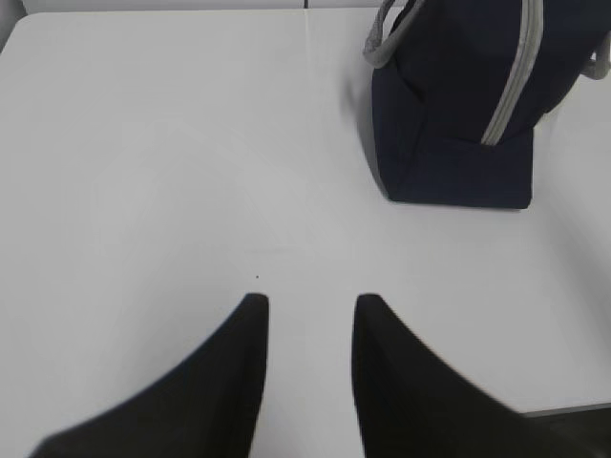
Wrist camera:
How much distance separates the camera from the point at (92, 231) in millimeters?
It's 426 millimeters away.
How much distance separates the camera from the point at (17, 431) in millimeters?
It's 320 millimeters away.
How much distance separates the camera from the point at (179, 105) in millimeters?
It's 543 millimeters away.
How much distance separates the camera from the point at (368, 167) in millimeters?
It's 491 millimeters away.
